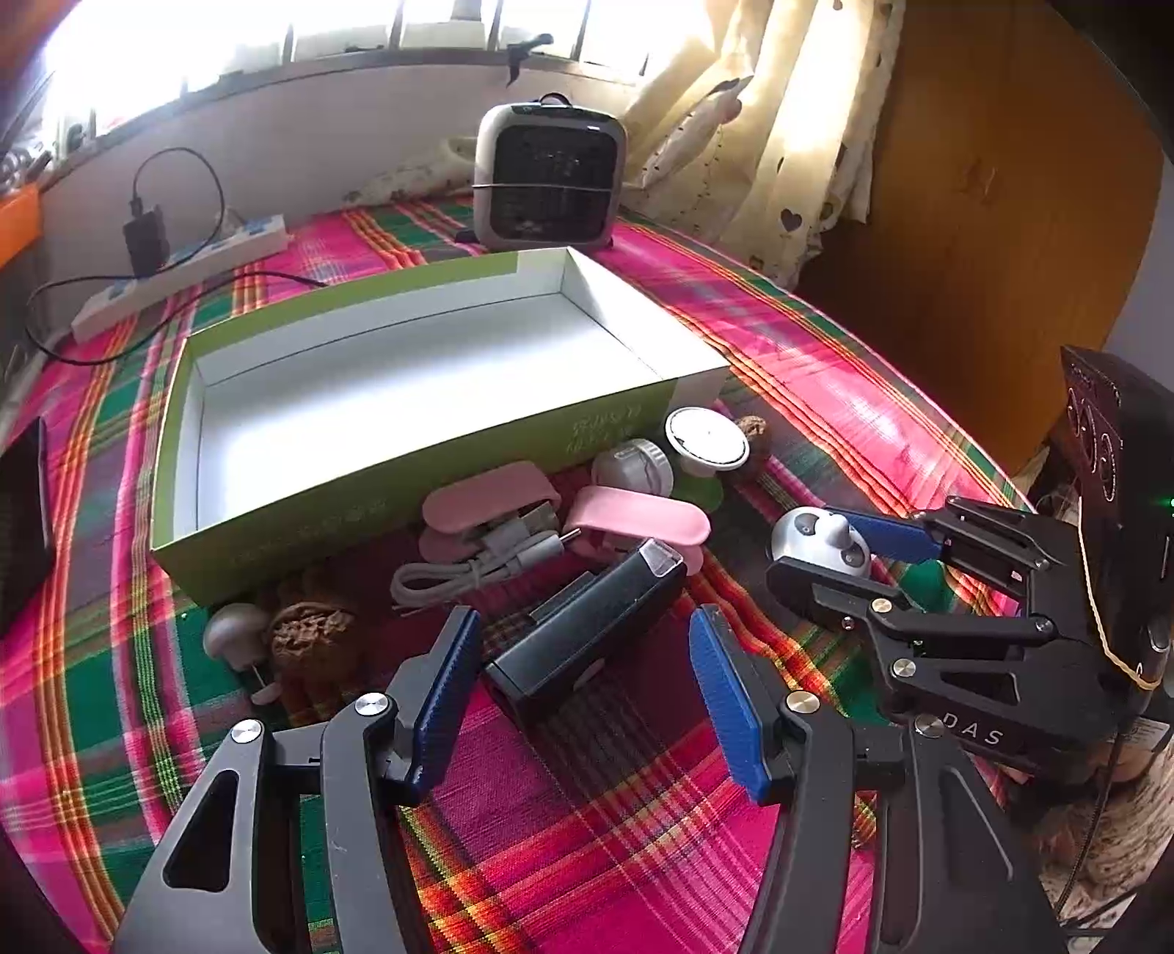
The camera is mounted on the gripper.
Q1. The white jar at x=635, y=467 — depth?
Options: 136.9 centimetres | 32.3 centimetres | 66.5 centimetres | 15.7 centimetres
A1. 15.7 centimetres

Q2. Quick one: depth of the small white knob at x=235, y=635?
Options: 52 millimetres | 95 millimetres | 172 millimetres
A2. 95 millimetres

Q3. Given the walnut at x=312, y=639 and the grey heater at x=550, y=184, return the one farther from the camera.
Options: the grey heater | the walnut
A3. the grey heater

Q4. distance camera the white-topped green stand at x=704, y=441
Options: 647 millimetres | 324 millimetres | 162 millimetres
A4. 162 millimetres

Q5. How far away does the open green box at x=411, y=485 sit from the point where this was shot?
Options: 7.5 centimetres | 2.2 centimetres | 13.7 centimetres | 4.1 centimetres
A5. 13.7 centimetres

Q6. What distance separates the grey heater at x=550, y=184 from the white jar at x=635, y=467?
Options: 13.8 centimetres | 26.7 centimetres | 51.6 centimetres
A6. 26.7 centimetres

